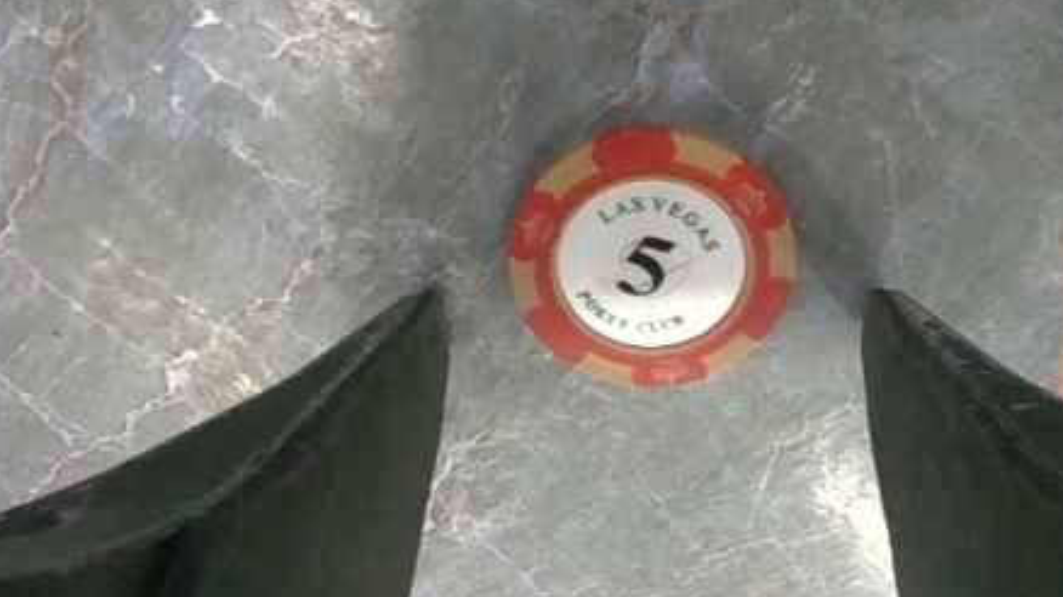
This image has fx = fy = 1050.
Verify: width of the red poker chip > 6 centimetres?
no
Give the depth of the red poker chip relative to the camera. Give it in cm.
approx. 14.5 centimetres
